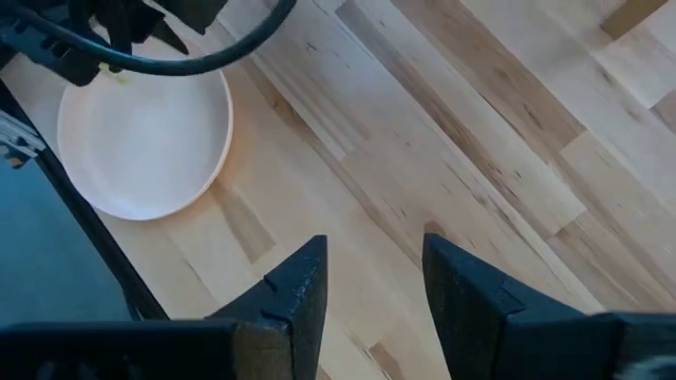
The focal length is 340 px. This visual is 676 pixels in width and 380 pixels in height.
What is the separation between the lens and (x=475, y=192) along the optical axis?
29.5cm

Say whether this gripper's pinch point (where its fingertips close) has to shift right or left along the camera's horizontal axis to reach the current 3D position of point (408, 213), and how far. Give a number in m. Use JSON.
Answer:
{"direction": "right", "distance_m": 0.046}

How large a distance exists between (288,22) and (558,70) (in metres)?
0.246

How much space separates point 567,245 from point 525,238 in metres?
0.034

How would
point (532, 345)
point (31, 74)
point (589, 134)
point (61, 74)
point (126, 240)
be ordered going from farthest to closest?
point (31, 74), point (126, 240), point (589, 134), point (61, 74), point (532, 345)

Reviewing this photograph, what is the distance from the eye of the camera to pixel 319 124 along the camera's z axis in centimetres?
32.0

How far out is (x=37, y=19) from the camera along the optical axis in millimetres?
193

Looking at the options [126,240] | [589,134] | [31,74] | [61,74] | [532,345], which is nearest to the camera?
[532,345]

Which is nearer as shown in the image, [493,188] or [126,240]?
[493,188]

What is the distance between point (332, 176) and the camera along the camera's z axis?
0.316m

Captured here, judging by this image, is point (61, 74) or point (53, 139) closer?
point (61, 74)

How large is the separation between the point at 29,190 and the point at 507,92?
0.498 meters

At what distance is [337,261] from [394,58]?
0.192m

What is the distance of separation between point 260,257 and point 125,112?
0.687 ft

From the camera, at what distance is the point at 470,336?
7.3cm

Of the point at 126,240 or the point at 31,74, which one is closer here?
the point at 126,240

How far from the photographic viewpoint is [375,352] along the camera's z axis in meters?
0.302

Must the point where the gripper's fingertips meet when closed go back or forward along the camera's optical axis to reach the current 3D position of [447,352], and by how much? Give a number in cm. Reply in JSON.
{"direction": "back", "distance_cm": 2.4}

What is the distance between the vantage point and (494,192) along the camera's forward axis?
293 mm

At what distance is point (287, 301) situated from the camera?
6.4cm

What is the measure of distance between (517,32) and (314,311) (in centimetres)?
31.6

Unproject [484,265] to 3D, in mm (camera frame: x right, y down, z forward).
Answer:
(34, 18, 82)

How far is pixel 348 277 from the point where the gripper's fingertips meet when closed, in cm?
20.9

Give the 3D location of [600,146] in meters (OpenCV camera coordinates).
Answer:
(0.212, -0.037, 0.281)

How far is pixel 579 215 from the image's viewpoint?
281mm

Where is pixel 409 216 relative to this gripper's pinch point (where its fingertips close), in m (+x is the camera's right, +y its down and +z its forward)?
(0.047, 0.004, 0.194)

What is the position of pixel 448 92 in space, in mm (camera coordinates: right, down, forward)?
(92, -88, 303)
